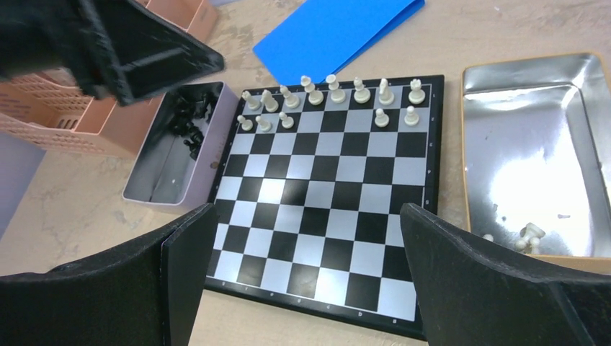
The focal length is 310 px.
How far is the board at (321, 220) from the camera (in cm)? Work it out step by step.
Physical size ≈ 24.9 cm
Opposite edges: (313, 313), (332, 102)
Apparent size = √((332 - 313)² + (313 - 102)²) = 212 px
Distance = focal length · physical size / apparent size = 310 · 24.9 / 212 = 36.4 cm
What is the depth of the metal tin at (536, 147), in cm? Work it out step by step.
Physical size ≈ 15.9 cm
Opposite edges: (536, 58), (536, 224)
Apparent size = 224 - 58 = 166 px
Distance = focal length · physical size / apparent size = 310 · 15.9 / 166 = 29.7 cm
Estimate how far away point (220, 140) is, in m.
0.43
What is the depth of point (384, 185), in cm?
33.3
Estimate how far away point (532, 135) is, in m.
0.31
